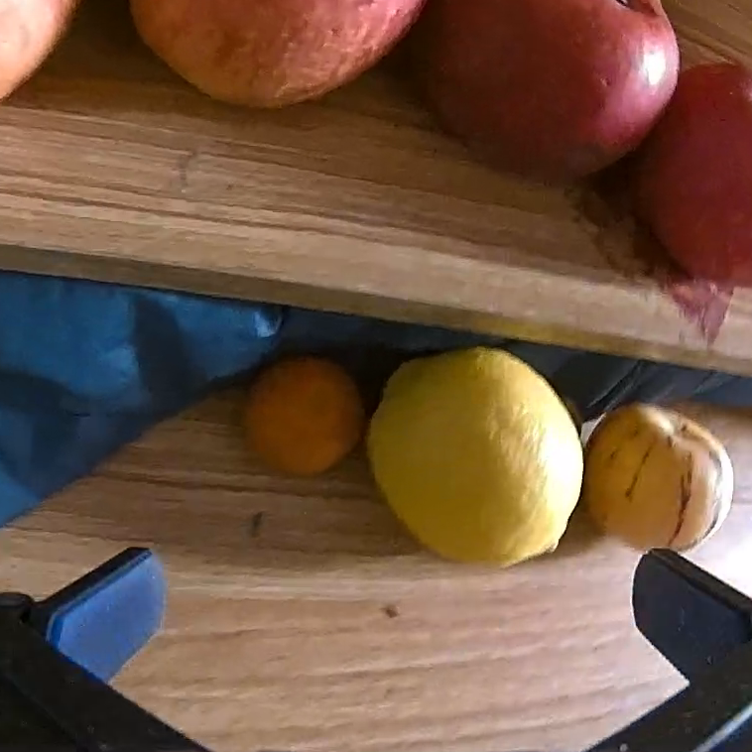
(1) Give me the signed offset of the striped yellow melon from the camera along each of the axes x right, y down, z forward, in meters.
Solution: (0.079, 0.032, 0.210)
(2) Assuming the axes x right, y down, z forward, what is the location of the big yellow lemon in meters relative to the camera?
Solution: (0.021, 0.021, 0.181)
